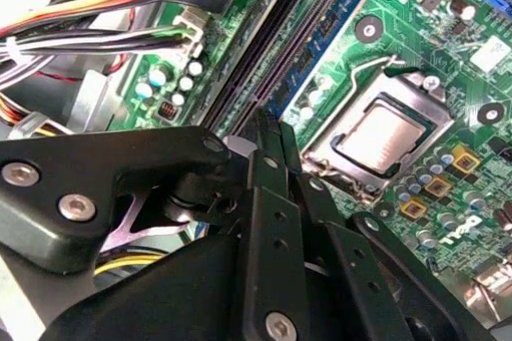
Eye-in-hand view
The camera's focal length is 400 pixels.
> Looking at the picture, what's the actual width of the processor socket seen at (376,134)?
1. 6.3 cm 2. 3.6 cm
1
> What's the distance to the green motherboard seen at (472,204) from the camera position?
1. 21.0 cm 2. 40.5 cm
1
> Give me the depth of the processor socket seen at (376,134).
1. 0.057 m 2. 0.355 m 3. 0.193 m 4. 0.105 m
3
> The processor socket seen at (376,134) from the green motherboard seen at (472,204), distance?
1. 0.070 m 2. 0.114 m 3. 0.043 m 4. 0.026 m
1
